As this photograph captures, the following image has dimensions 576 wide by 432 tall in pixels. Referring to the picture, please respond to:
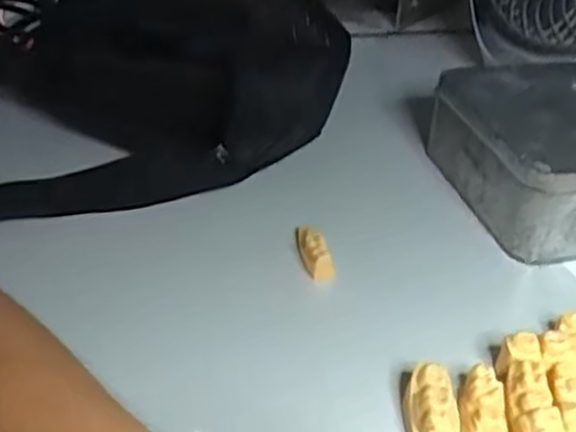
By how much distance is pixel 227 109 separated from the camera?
437mm

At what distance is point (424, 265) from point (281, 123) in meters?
0.123

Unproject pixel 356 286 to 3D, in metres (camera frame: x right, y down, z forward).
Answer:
(0.040, 0.041, 0.470)

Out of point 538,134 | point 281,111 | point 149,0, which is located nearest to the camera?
point 538,134

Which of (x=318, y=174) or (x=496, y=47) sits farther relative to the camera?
(x=496, y=47)

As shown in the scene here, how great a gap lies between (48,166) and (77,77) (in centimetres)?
6.5

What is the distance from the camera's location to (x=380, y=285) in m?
0.471

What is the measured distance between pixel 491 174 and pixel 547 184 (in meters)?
0.038

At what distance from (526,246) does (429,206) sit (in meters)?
0.105

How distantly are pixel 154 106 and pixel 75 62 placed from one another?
56mm

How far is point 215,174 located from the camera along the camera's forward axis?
41.7cm

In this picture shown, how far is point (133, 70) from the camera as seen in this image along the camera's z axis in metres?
0.441

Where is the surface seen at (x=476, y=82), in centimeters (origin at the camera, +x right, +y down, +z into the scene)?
(10.2, -7.2, 43.6)

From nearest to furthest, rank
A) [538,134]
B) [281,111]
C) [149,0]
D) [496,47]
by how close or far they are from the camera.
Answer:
[538,134] < [281,111] < [149,0] < [496,47]

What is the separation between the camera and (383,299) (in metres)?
0.475

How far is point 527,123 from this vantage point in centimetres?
40.4

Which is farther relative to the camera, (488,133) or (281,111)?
(281,111)

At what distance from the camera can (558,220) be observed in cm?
37.4

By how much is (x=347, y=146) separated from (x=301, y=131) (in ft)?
0.095

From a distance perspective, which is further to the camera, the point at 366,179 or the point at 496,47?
the point at 496,47

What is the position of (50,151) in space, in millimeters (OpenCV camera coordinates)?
(-133, -36, 437)

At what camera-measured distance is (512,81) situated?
0.442 meters

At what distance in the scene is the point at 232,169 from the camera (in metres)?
0.420
